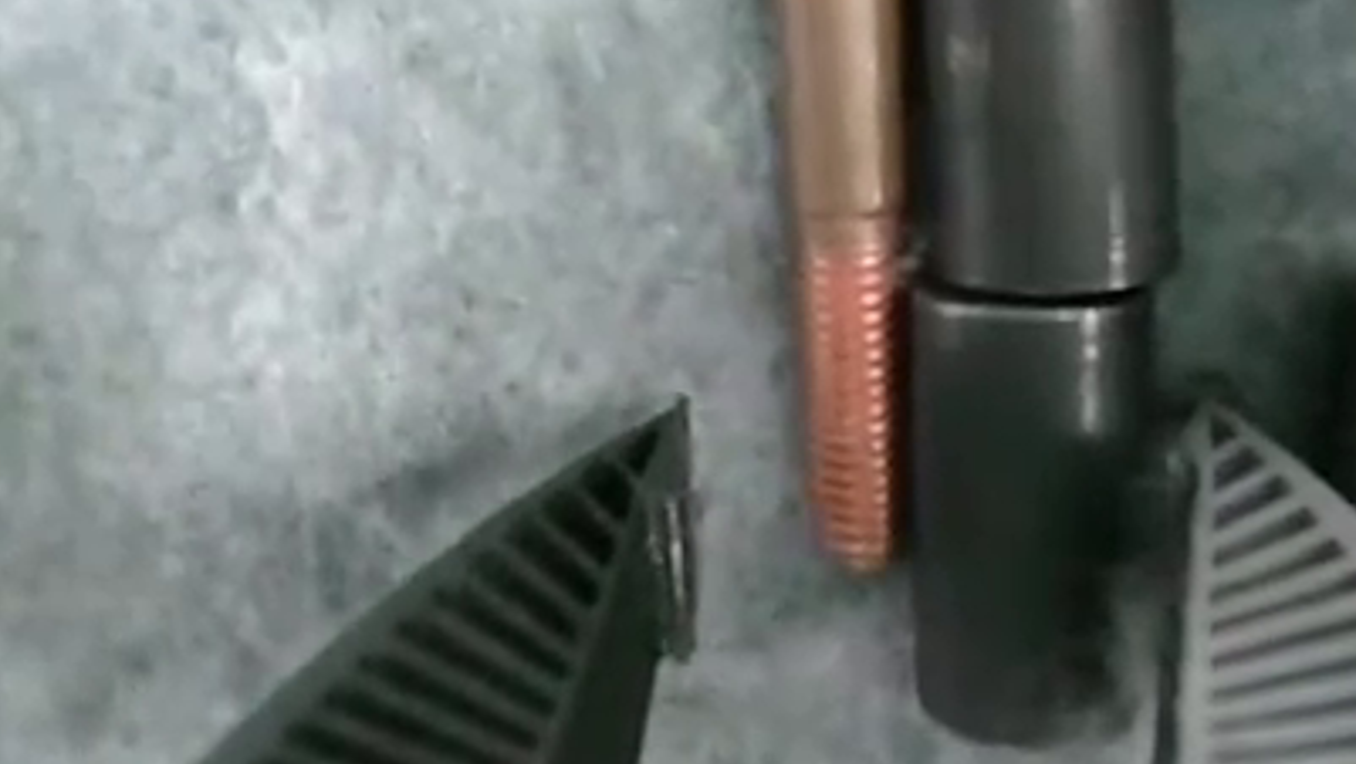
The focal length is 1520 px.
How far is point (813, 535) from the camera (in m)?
0.12
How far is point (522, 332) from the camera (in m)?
0.13
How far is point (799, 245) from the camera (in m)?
0.12
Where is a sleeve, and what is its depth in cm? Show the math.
Position in the image: (1029, 556)
Endpoints: (1018, 745), (1032, 302)
Size in pixels = √((1032 - 1018)² + (745 - 302)²) = 443 px
True size ≈ 3.3 cm
Depth = focal length · true size / size in pixels = 1520 · 3.3 / 443 = 11.3 cm
